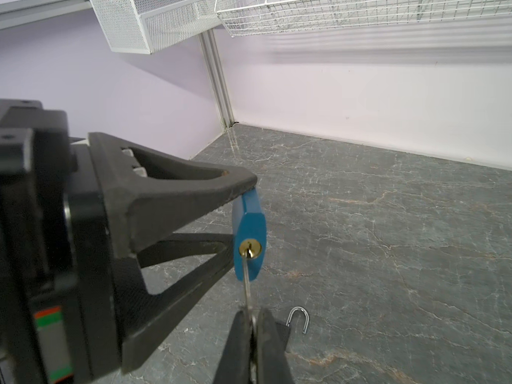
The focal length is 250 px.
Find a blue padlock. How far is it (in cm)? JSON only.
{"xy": [247, 215], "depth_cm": 11.5}
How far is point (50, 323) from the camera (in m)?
0.073
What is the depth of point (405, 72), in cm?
50.7
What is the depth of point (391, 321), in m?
0.315
